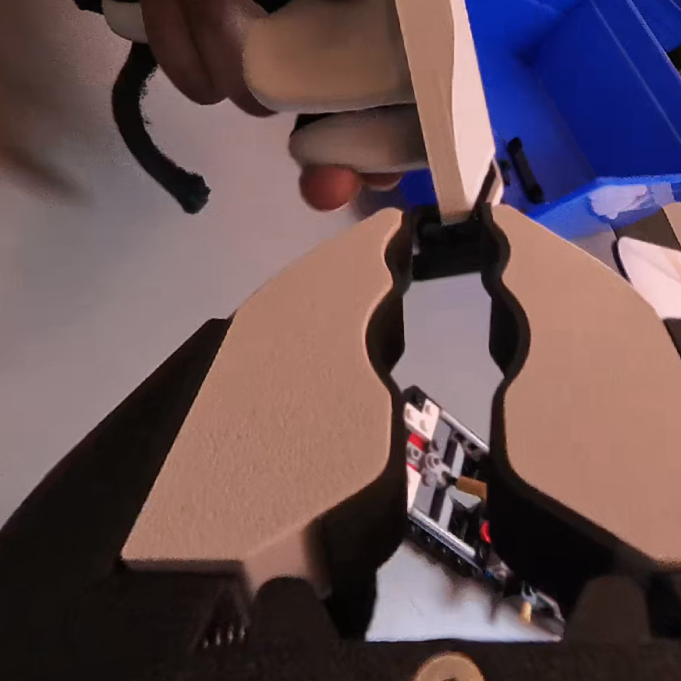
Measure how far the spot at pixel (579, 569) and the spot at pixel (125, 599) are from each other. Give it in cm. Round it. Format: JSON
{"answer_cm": 5}
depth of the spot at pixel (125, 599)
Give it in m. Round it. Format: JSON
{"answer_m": 0.07}
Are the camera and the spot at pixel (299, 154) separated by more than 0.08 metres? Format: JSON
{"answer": true}
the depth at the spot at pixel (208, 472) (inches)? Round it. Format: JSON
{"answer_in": 3}
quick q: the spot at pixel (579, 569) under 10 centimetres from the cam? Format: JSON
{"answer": true}
